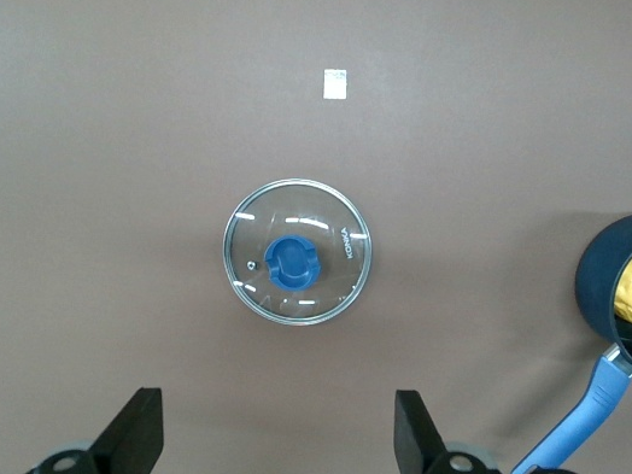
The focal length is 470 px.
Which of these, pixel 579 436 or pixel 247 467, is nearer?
pixel 579 436

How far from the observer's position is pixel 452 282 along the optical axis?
21.34 inches

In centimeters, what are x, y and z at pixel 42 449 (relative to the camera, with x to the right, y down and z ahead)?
(-35.7, 27.7, 60.5)

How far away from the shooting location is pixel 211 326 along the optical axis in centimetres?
56.5

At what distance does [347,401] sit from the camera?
22.55 inches

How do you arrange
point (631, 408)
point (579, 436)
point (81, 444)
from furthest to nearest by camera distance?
1. point (81, 444)
2. point (631, 408)
3. point (579, 436)

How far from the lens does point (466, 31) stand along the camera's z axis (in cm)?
49.6

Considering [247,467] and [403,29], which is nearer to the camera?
[403,29]

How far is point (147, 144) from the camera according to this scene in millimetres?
531

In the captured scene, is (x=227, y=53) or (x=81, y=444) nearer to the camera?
(x=227, y=53)

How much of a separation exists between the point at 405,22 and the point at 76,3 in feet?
1.198

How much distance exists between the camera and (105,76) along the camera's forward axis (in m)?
0.520

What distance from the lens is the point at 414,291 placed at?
1.791 feet

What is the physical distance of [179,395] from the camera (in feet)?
1.909

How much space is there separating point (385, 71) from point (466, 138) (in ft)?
0.377

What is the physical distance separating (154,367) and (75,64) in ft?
1.212

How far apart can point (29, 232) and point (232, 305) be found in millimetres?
261

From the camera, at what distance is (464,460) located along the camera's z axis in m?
0.110

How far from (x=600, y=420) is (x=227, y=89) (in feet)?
1.694

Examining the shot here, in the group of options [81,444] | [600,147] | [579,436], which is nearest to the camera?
[579,436]

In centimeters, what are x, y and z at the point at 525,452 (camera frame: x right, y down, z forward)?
(25.5, 26.3, 57.4)

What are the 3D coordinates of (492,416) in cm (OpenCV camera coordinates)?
(21.3, 21.7, 56.7)

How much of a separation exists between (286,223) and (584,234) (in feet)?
1.101
